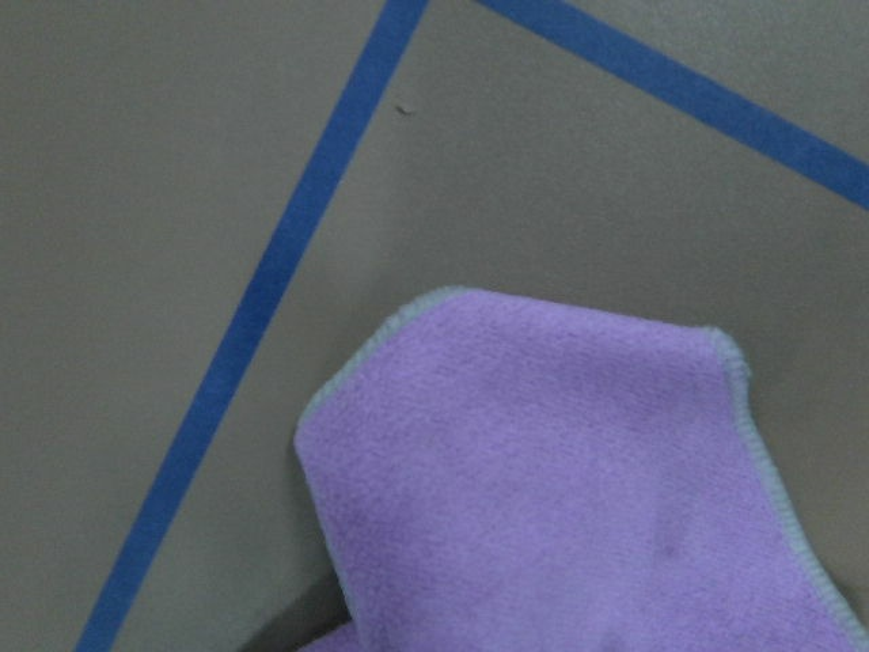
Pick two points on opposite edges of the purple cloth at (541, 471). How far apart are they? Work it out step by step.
Actual span ≈ 12.8 cm
Edge pixels: (304, 471), (774, 471)
Apparent span = 774 - 304 = 470 px
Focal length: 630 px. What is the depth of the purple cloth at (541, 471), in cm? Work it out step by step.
Depth = focal length × actual span / apparent span = 630 × 12.8 / 470 = 17.2 cm
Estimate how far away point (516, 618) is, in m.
0.161
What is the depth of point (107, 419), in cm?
18.2
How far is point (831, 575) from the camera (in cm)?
18.0
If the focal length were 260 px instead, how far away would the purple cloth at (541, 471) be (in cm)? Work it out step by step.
Depth = focal length × actual span / apparent span = 260 × 12.8 / 470 = 7.1 cm
